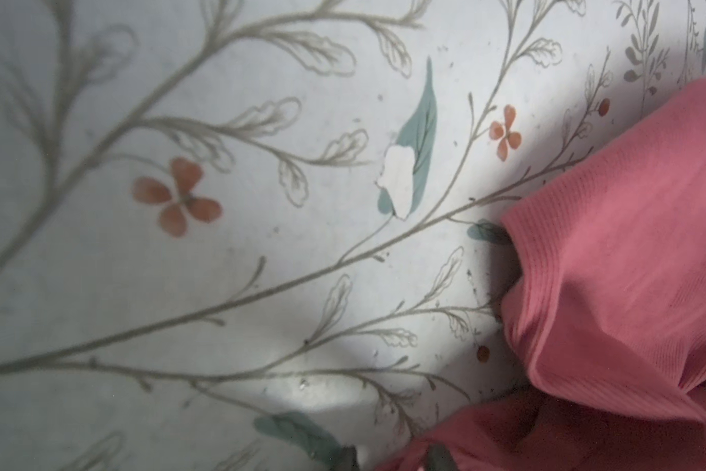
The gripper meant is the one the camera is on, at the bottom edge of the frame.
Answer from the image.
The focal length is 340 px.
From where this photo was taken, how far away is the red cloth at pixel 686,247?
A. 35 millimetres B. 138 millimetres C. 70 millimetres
B
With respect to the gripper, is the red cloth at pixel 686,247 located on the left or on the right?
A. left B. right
B
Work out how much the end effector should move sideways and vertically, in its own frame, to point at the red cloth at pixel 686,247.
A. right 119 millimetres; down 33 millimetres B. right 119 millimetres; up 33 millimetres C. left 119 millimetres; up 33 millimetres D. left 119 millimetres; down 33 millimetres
B
